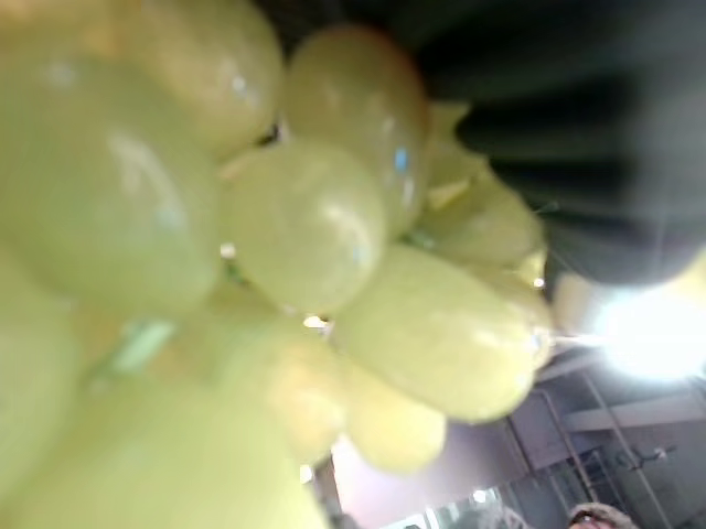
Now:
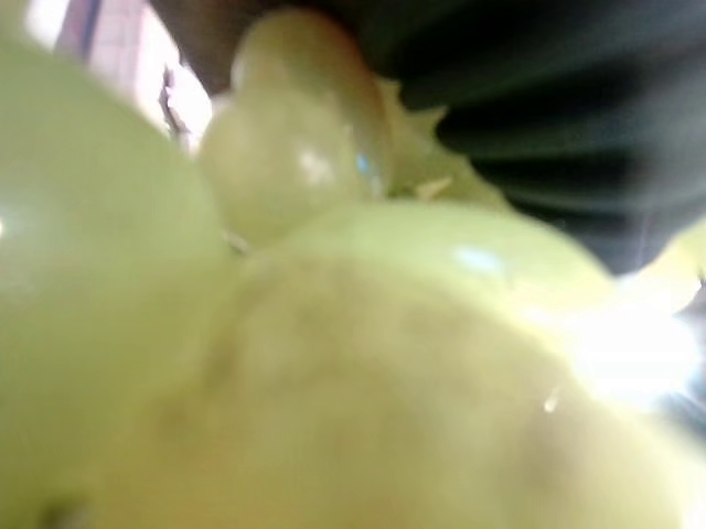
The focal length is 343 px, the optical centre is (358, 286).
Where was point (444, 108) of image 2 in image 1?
on the gripper
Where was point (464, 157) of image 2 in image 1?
on the gripper
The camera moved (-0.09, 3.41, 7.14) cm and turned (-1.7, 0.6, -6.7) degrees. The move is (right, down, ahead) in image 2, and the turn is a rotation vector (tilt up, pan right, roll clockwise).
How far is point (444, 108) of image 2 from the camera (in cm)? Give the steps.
Same point in image 1: it moves with the camera, so can't triangulate
Depth ≈ 5.4 cm
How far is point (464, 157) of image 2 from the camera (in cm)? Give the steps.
Same point in image 1: it moves with the camera, so can't triangulate
Depth ≈ 6.2 cm
